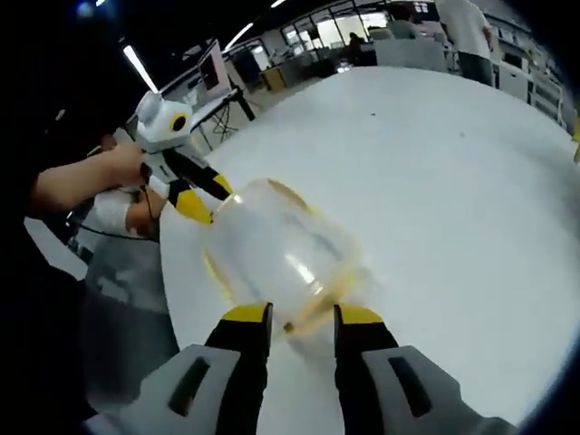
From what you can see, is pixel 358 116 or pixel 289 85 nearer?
pixel 358 116

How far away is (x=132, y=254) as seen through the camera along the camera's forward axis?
1.080ft

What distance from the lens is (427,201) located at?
0.20 m

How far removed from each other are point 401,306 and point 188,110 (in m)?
0.33

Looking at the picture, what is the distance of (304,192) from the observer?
0.29 meters

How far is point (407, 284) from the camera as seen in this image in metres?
0.16

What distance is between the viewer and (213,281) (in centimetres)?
26.1

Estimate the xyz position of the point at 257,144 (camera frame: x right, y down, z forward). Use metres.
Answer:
(-0.108, -0.212, 0.496)

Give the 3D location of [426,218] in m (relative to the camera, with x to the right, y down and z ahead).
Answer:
(0.152, -0.003, 0.189)

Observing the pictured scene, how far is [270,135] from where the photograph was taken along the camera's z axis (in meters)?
0.50

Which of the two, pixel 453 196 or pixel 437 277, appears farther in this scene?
pixel 453 196

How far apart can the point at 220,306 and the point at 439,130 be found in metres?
0.47

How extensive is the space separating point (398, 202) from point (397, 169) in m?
0.06

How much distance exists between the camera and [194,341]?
20.8cm

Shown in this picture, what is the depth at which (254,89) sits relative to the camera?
4.33 m

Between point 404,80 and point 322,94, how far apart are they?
322 millimetres

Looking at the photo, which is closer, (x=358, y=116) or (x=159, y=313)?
(x=159, y=313)
